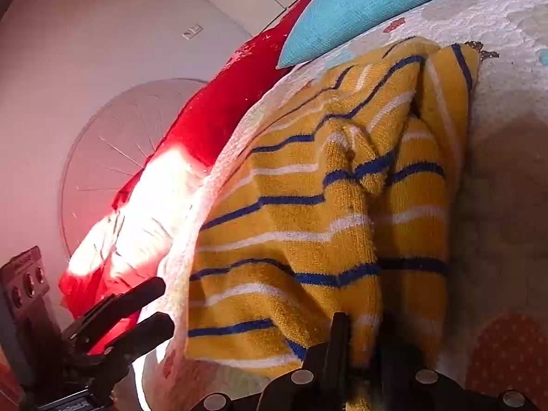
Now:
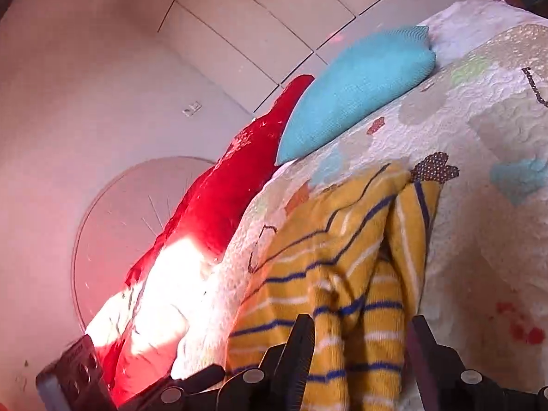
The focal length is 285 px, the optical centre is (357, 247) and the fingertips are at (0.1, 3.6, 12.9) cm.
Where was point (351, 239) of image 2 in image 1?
[372, 92]
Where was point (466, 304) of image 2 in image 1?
[533, 175]
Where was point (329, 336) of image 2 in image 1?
[348, 215]
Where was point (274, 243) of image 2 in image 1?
[267, 121]
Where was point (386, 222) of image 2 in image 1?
[417, 78]
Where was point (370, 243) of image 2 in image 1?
[399, 93]
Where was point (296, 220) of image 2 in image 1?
[296, 97]
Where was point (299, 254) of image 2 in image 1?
[299, 117]
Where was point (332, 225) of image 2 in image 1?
[344, 81]
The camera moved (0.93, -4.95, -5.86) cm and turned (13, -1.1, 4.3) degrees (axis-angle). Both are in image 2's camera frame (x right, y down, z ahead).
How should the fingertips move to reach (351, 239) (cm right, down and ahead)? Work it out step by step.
In image 1: (372, 92)
Lens distortion: too large to triangulate
Estimated depth ≈ 21.6 cm
Right of the camera = (x - centre x) · depth / focal length = (351 - 357) · 21.6 / 285 = -0.5 cm
Down from the camera = (y - centre y) · depth / focal length = (239 - 247) · 21.6 / 285 = -0.6 cm
From the fingertips = (right, down, depth) - fingertips = (-0.5, -0.6, 21.6) - (0.1, 3.6, 12.9) = (-0.6, -4.2, 8.7) cm
Between the fingers? no
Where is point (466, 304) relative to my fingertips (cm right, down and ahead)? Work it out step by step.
In image 1: (533, 175)
Lens distortion: too large to triangulate
Estimated depth ≈ 17.1 cm
Right of the camera ≈ 7.0 cm
Down from the camera ≈ 3.7 cm
From the fingertips = (right, down, depth) - fingertips = (7.0, 3.7, 17.1) - (0.1, 3.6, 12.9) = (6.9, 0.1, 4.2) cm
Between the fingers? no
